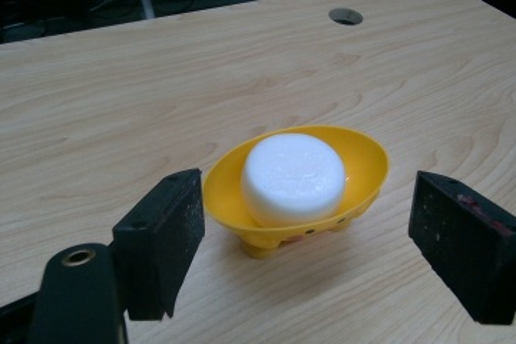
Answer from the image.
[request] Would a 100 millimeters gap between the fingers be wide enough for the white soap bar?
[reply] Yes
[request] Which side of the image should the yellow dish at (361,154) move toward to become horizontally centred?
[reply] Left
